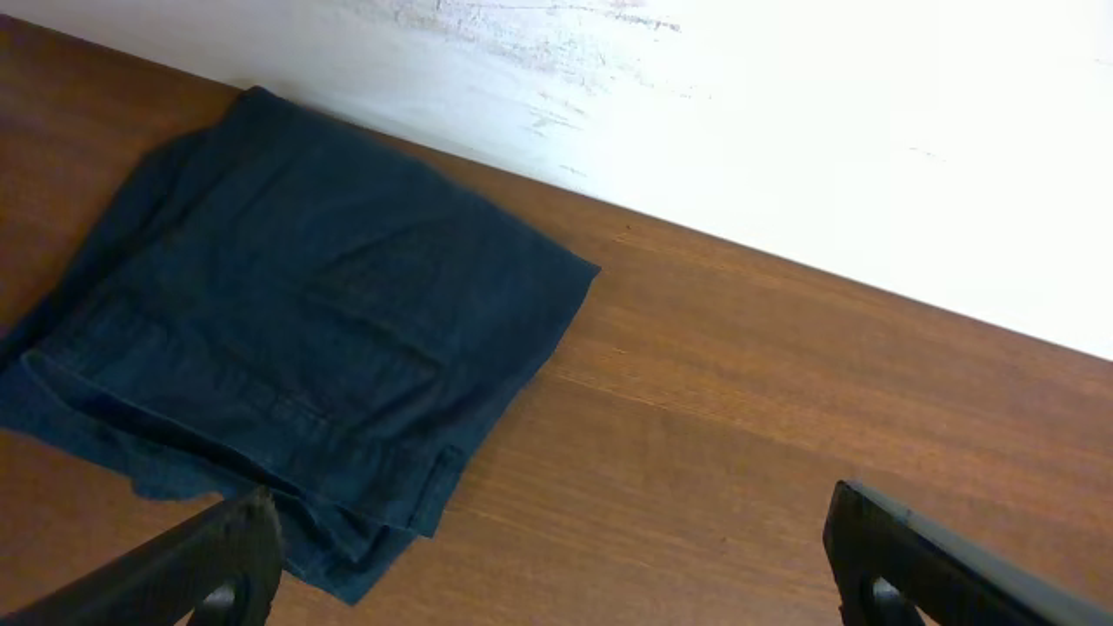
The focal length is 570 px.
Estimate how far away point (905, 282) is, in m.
0.454
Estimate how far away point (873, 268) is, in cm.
44.7
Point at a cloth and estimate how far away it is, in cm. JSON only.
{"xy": [291, 332], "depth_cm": 33.9}
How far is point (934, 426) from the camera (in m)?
0.434
